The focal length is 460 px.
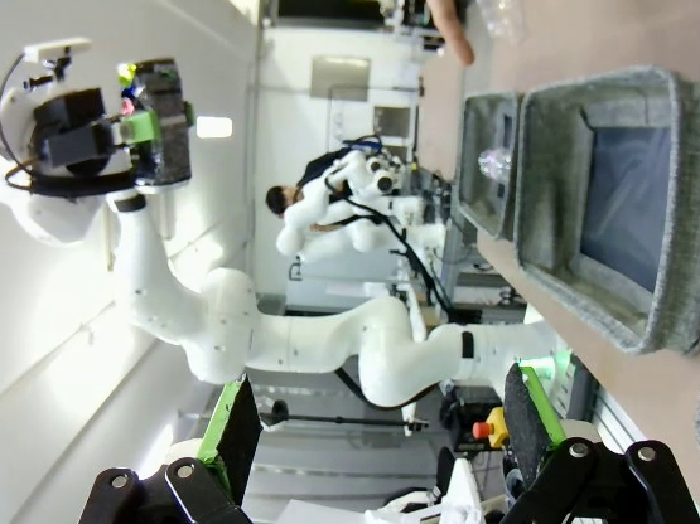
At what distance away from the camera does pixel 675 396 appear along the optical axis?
1.056 ft

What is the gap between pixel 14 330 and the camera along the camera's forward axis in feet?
5.266

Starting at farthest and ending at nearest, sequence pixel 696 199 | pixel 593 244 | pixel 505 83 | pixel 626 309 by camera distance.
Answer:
pixel 505 83 → pixel 593 244 → pixel 626 309 → pixel 696 199

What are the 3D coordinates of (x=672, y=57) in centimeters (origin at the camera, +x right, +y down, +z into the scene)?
(30.5, -19.5, 32.9)

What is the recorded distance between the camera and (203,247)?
13.067 ft

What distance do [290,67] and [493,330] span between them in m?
5.065

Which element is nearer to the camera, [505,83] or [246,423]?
[246,423]

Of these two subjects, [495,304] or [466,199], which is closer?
[466,199]

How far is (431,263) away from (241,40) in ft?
12.771

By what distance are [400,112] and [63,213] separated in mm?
5057

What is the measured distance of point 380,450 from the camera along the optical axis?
12.220ft

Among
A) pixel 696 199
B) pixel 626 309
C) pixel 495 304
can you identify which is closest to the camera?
pixel 696 199

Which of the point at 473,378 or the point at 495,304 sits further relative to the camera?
the point at 495,304

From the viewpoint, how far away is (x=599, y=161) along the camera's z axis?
1.568 feet

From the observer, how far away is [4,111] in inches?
13.81

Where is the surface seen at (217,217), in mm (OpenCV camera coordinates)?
(-1283, -433, 4342)

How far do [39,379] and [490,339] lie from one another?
1967mm

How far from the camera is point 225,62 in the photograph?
13.924 feet

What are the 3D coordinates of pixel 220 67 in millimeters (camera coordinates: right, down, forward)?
(-1267, -1896, 4108)

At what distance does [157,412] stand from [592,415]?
3111 millimetres

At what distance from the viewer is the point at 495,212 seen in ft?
2.790

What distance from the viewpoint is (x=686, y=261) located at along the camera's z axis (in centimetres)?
26.9

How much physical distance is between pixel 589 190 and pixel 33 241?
211.1cm
